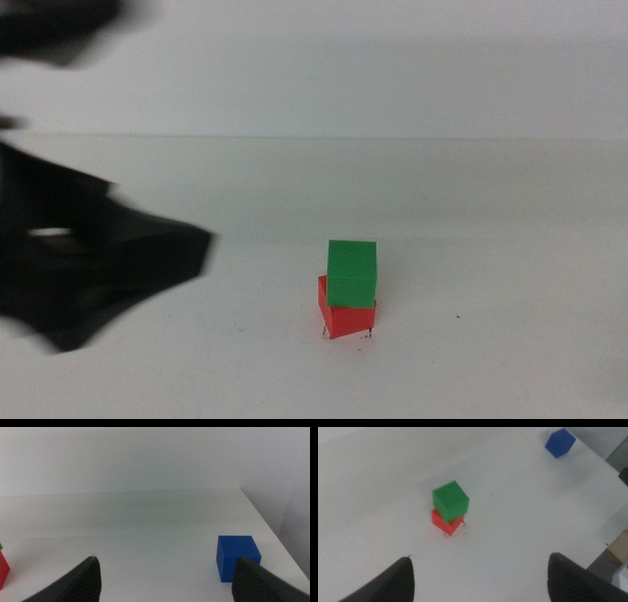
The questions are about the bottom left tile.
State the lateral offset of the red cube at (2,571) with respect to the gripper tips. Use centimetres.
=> 25.5 centimetres to the left
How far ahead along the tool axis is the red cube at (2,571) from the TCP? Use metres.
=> around 0.200 metres
